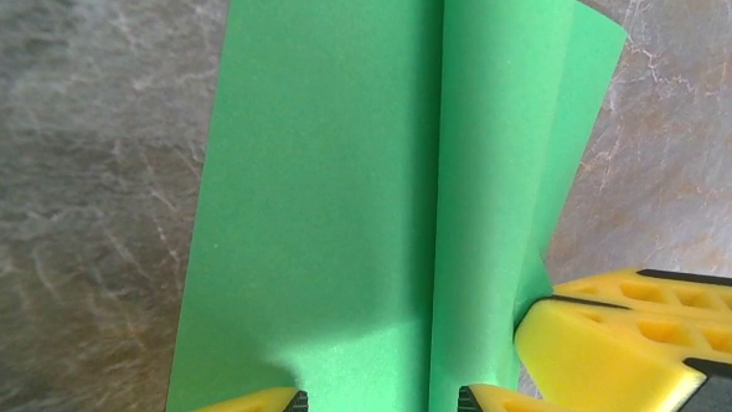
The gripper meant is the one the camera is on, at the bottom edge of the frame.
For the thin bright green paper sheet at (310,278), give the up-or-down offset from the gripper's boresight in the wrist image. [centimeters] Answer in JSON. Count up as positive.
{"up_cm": 2.8}
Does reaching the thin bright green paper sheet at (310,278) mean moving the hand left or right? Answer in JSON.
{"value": "left"}
